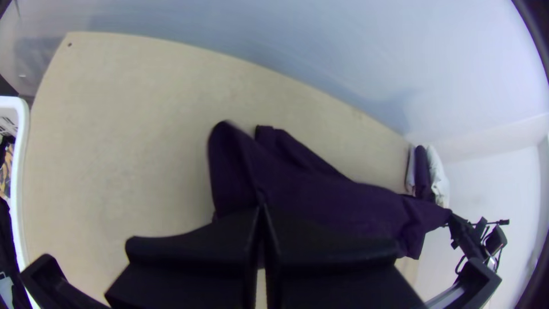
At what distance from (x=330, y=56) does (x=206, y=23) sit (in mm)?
291

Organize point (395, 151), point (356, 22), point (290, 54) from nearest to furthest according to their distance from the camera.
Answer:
point (356, 22) → point (290, 54) → point (395, 151)

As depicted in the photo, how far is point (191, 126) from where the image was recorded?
9.18 inches

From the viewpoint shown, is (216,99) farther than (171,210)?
Yes

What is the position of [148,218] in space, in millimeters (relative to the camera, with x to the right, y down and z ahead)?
(-128, 69, 192)

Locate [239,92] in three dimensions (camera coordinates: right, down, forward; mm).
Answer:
(-31, -95, 272)

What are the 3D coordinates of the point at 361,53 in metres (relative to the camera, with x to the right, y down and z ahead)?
(0.239, -0.247, 0.374)

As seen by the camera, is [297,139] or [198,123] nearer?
[198,123]

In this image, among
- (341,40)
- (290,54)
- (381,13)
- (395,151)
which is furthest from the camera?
(395,151)

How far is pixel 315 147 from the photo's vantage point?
0.324 meters

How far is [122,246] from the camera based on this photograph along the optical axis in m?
0.170

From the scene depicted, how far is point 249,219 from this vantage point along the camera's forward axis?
0.076 m

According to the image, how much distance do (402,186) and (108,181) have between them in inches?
27.55

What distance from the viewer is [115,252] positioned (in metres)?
0.164

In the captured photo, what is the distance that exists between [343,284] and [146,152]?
0.228m

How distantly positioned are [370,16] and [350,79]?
22.9 cm

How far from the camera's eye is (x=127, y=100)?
19.6 cm

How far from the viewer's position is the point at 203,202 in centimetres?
22.7

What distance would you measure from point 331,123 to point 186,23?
359 millimetres

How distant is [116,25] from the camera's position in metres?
0.268

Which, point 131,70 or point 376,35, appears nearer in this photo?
point 131,70

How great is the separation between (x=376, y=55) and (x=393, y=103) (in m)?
0.269

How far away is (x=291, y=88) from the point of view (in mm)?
322
